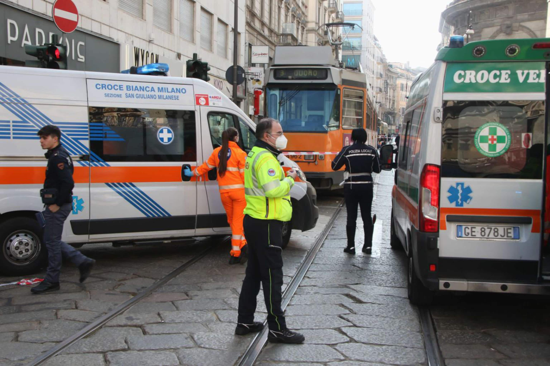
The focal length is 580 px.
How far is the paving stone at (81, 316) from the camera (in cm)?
506.2
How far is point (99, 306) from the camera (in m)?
5.37
